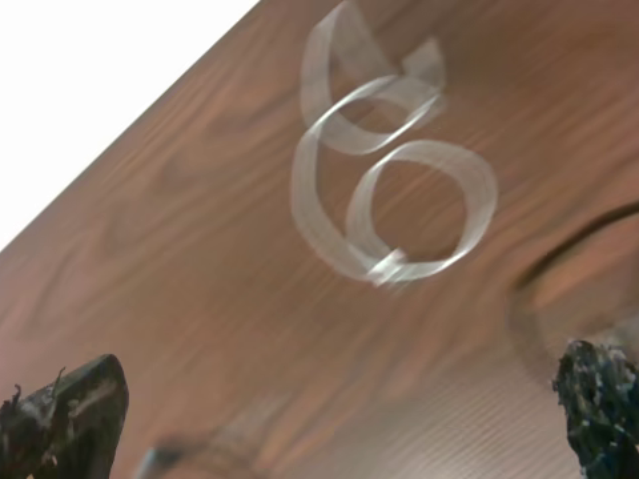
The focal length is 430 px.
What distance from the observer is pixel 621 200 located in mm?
276

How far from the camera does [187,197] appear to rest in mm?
406

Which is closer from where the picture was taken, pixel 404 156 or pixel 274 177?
pixel 404 156

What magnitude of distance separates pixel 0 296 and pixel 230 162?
321 mm

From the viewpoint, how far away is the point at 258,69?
39.1cm

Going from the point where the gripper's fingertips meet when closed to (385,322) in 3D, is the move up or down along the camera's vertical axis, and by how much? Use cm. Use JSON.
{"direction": "down", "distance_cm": 2.8}

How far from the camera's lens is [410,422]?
0.310 m

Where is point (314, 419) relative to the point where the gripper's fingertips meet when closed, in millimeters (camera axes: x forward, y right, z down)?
(243, -6, 106)

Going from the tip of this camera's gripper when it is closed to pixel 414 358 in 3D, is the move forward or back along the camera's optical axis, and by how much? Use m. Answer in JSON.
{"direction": "forward", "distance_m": 0.219}

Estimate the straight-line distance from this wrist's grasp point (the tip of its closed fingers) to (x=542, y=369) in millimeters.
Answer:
244

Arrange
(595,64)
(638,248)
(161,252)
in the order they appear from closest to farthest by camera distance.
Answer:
1. (638,248)
2. (595,64)
3. (161,252)

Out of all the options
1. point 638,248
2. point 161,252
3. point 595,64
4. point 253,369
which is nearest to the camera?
point 638,248

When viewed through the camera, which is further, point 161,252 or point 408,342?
point 161,252

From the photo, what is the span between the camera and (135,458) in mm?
397

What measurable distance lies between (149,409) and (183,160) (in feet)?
0.761

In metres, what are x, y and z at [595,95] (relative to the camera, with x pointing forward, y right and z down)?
(0.288, 0.189, -0.099)

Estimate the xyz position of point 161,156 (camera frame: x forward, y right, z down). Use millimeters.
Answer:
(422, -153, -81)

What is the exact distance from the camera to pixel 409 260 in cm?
32.3

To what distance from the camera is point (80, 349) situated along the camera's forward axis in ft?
1.428

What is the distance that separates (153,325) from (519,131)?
0.351 meters

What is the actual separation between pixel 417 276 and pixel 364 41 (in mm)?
198

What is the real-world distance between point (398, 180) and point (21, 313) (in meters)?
0.426

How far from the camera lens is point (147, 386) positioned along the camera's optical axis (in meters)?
0.401

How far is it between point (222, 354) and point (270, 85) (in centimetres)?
24.0

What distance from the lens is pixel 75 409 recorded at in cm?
7.9

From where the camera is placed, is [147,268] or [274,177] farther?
[147,268]

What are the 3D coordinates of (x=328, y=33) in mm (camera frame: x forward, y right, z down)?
(369, 8, -177)
